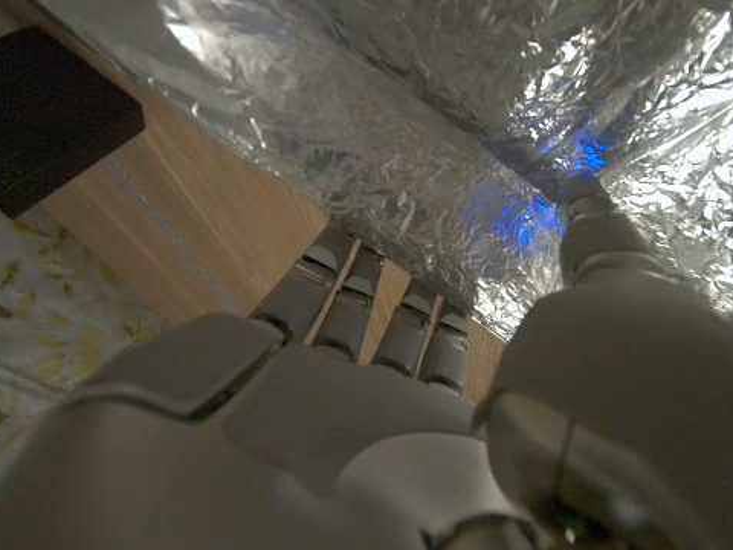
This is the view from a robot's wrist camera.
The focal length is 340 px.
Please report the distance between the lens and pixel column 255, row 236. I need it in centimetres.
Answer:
Roughly 30.4 centimetres.
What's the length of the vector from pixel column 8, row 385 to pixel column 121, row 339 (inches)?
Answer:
Roughly 5.3 inches.
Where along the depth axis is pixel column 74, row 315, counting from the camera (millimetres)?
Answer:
Roughly 536 millimetres.
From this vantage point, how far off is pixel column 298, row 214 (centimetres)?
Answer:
Roughly 25.2 centimetres.
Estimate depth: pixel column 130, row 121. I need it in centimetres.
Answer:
Roughly 24.6 centimetres.
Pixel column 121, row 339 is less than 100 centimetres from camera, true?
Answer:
Yes.
